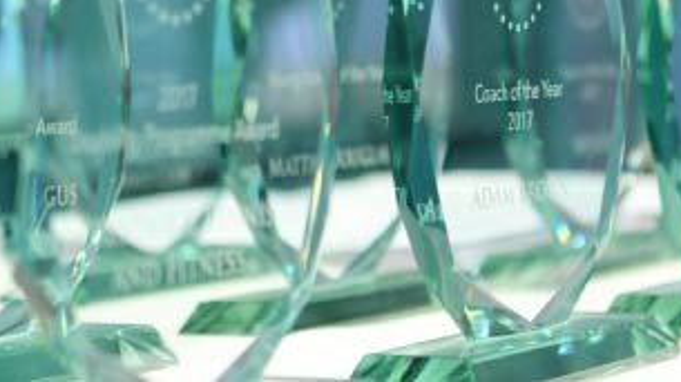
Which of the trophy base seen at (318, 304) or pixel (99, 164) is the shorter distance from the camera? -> pixel (99, 164)
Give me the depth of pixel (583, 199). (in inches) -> 48.7
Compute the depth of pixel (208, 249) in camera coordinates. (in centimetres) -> 136.2
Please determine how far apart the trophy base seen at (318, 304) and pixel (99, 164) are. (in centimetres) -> 23.5
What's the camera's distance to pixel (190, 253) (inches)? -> 53.5
